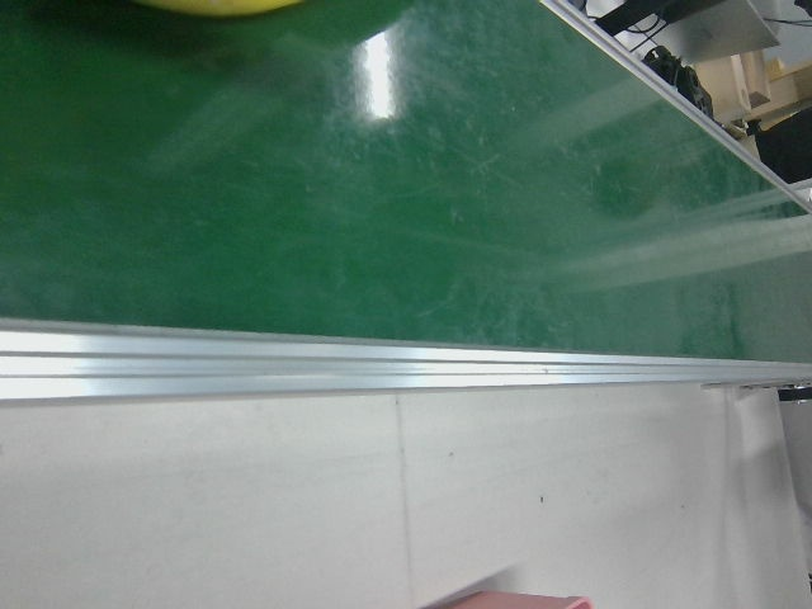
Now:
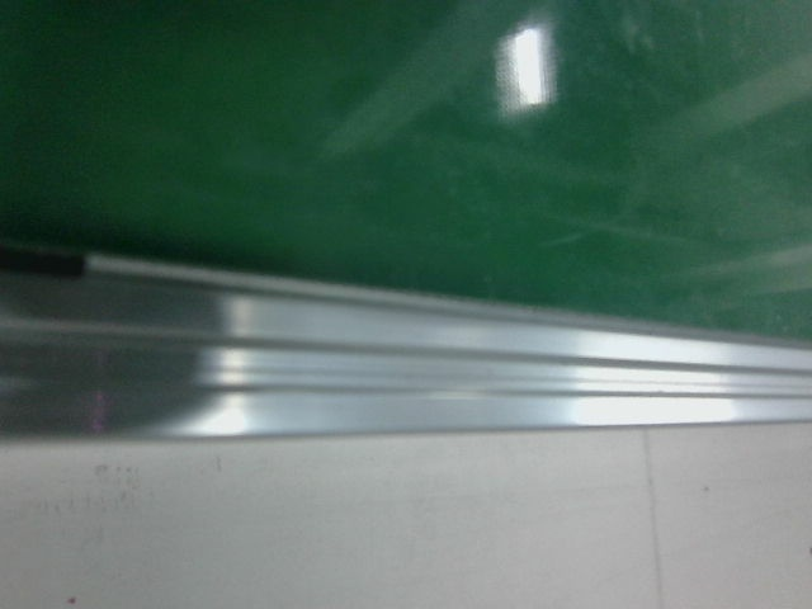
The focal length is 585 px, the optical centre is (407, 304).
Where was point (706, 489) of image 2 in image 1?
[451, 454]
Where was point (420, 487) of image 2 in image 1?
[191, 463]
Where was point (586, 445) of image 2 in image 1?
[346, 423]
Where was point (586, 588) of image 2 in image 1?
[341, 536]
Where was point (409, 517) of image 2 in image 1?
[180, 487]
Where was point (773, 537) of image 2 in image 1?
[508, 489]
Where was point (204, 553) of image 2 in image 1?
out of view
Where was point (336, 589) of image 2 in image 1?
[111, 548]
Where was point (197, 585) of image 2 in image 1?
out of view
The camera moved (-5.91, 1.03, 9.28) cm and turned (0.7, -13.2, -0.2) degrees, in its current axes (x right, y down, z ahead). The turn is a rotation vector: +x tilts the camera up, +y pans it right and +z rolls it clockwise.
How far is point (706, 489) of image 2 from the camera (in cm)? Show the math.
Same point in image 1: (451, 454)
Lens distortion: small
Corrected for the turn = (451, 454) rotated by (-0.7, 13.2, 0.2) degrees = (591, 469)
Shift in x = 591 - 706 = -115 px
Pixels from centre = 591 - 407 = 184 px
Depth = (focal length * move right - pixels from centre * move ahead) / shift = (585 * (-5.91) - 184 * 9.28) / (-115) = (-3457.35 - 1707.52) / (-115) = -5164.87 / (-115) = 44.9 cm
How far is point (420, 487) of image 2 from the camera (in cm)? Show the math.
Same point in image 1: (191, 463)
Lens distortion: small
Corrected for the turn = (191, 463) rotated by (-0.7, 13.2, 0.2) degrees = (334, 461)
Shift in x = 334 - 420 = -86 px
Pixels from centre = 334 - 407 = -73 px
Depth = (focal length * move right - pixels from centre * move ahead) / shift = (585 * (-5.91) - (-73) * 9.28) / (-86) = (-3457.35 - (-677.44)) / (-86) = -2779.91 / (-86) = 32.3 cm
